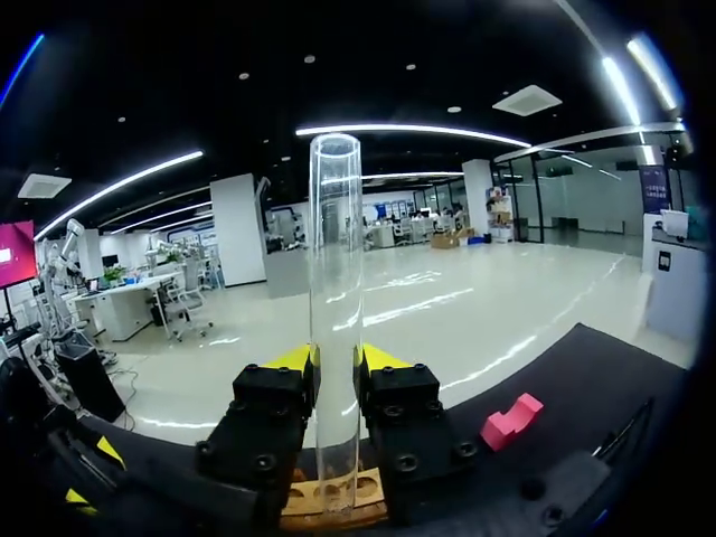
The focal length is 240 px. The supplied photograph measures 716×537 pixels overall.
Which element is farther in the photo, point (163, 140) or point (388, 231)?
point (388, 231)

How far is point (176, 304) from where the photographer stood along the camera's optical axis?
2.424 meters

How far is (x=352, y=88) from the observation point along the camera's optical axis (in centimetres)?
256.8

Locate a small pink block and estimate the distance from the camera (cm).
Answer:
(511, 423), 18.1 cm

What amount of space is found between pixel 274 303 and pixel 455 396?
285.7 centimetres

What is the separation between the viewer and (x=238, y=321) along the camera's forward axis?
2818 millimetres

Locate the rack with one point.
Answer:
[370, 491]

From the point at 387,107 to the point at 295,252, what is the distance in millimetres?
2716

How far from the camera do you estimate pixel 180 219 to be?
5.022 m

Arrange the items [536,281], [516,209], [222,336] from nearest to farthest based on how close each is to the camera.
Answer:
[222,336], [536,281], [516,209]

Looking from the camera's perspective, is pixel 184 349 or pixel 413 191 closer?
pixel 184 349

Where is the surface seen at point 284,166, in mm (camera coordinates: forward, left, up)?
(4811, 1287, 2077)

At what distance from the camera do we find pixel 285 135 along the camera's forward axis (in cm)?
352.8

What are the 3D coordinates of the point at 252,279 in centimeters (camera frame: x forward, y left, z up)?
(471.5, 191.1, -39.3)

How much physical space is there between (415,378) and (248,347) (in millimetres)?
2413

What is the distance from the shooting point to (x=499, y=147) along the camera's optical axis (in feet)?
15.205

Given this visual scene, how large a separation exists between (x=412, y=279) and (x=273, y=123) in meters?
3.307

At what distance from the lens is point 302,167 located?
5047mm

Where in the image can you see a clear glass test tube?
(335, 324)

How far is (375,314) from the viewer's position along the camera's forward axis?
261.1 cm
